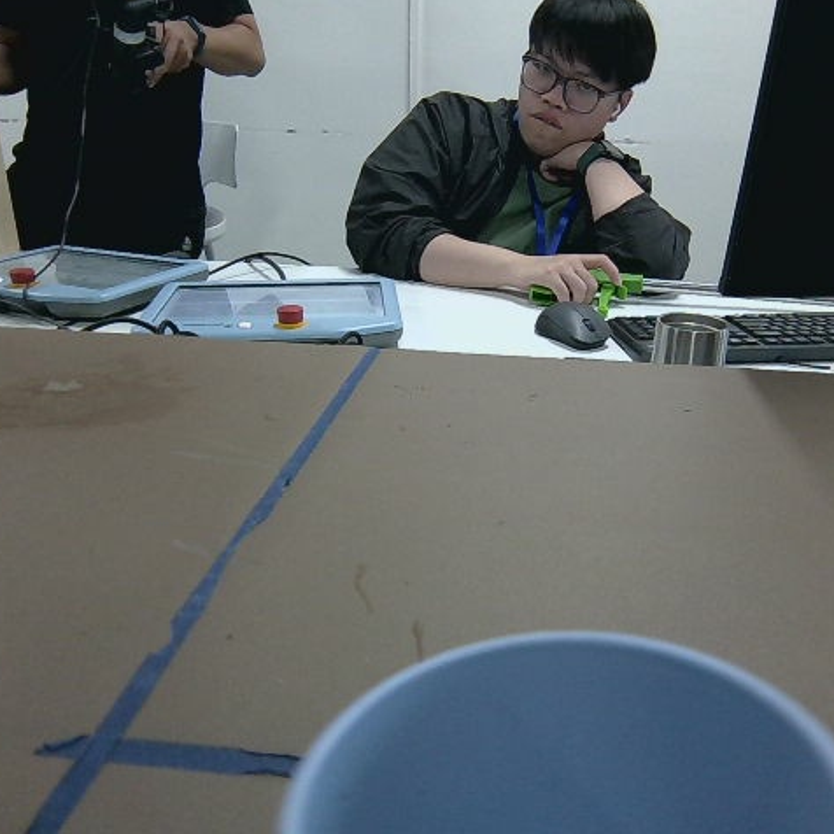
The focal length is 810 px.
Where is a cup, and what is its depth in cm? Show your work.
Location: (685, 339)
Edge pixels: (655, 338), (726, 340)
Size in the image = sqrt((726 - 655)^2 + (340 - 338)^2) = 71 px
Real size: about 5.5 cm
Depth = focal length * real size / size in the image = 810 * 5.5 / 71 = 62.7 cm
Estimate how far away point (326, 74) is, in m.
2.358
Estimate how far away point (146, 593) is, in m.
0.331
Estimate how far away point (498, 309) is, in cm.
110.5
